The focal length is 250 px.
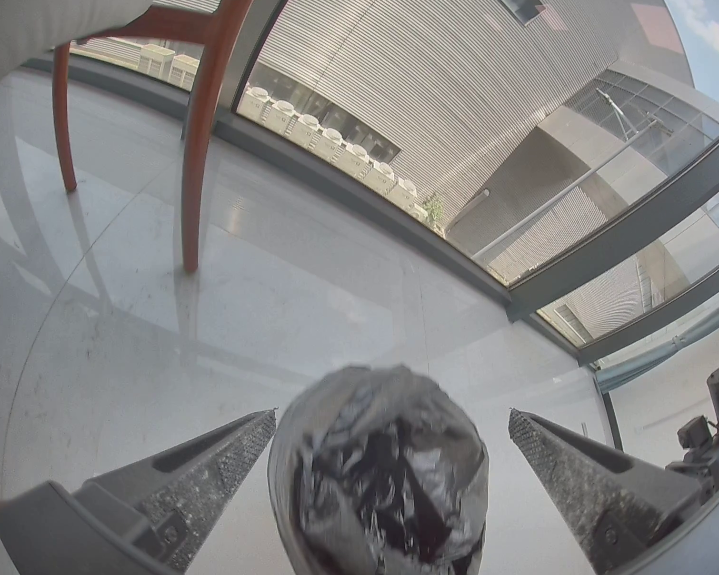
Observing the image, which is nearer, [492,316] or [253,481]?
[253,481]

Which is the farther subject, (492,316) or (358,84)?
(492,316)

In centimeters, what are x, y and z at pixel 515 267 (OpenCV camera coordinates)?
(72.2, -9.6, 101.7)

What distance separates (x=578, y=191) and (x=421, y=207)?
0.618 m

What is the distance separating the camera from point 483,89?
51.5cm

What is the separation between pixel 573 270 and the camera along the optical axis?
857 mm

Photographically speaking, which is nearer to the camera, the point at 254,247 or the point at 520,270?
the point at 254,247

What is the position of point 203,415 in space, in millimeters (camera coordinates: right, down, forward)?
(-242, 191, 320)

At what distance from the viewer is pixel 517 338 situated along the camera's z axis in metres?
1.044

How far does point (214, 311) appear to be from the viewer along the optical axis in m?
0.417

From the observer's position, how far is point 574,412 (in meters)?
1.067

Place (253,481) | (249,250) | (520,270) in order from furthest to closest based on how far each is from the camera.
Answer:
(520,270), (249,250), (253,481)

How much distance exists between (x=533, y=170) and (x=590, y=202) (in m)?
0.331

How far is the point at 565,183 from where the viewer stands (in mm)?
672

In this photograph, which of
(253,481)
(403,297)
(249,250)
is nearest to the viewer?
(253,481)

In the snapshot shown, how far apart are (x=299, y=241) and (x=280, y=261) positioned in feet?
0.308

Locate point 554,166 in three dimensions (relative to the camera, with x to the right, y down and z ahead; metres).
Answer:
(0.649, -0.422, 0.639)

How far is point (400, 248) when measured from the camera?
0.875 meters

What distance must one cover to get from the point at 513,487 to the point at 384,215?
3.326ft

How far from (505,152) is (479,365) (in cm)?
72.3

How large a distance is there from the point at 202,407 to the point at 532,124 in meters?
1.038

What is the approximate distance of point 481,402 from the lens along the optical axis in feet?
2.283

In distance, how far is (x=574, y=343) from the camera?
1492 millimetres
